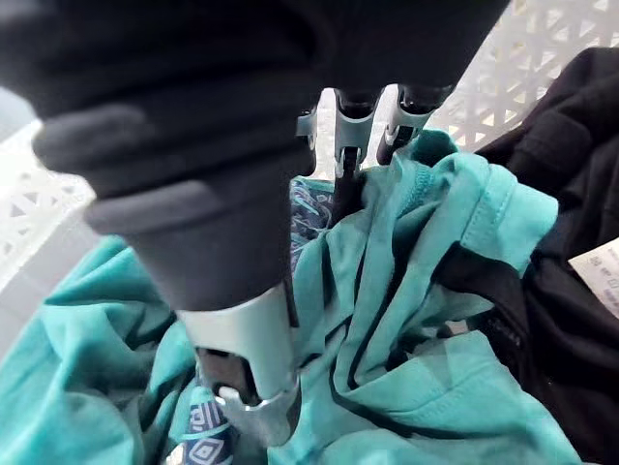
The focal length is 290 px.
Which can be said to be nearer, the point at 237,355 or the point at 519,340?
the point at 237,355

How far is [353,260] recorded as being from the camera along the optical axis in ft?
0.425

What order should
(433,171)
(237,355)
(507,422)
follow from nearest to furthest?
(237,355)
(507,422)
(433,171)

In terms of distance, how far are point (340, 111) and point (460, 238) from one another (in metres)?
0.072

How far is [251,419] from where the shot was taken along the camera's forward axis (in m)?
0.075

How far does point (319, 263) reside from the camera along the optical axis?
130mm

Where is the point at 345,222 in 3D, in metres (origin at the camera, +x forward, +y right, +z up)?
(0.135, 0.020, 0.010)

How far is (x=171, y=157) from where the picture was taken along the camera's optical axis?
47mm

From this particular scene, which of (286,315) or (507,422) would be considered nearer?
(286,315)

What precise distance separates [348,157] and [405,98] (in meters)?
0.035

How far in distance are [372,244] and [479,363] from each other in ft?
0.198

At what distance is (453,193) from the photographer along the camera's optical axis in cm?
12.3

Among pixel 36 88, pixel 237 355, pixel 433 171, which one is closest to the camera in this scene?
pixel 36 88

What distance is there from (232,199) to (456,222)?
0.300 feet

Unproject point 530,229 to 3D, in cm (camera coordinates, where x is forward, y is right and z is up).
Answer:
(11.9, 9.4, 0.6)

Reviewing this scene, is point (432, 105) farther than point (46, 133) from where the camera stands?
Yes

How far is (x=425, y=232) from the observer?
117 mm

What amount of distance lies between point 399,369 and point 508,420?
0.040 m

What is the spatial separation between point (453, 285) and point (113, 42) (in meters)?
0.127

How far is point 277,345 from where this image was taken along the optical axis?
0.067 m

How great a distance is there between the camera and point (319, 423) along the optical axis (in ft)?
0.390

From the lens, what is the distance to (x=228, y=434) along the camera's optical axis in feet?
0.356

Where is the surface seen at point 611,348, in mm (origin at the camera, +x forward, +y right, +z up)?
(119, 129, -43)
